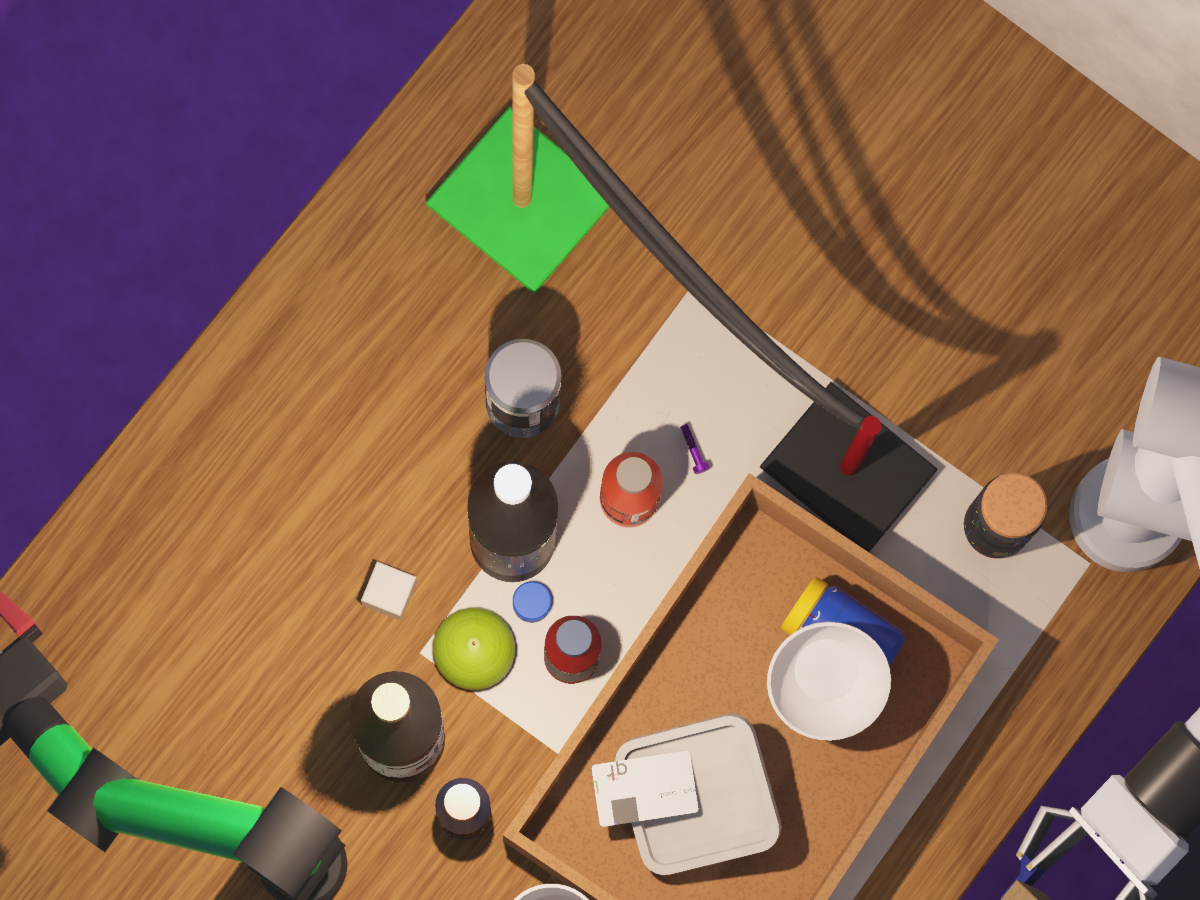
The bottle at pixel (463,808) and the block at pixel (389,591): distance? roughly 22 cm
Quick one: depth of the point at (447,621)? roughly 309 cm
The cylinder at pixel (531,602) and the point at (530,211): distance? roughly 36 cm
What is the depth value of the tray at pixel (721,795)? roughly 306 cm
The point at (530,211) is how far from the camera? roughly 319 cm
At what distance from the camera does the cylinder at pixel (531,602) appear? roughly 312 cm
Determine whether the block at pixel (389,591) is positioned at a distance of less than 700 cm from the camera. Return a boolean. true
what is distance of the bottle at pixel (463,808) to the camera roughly 298 cm
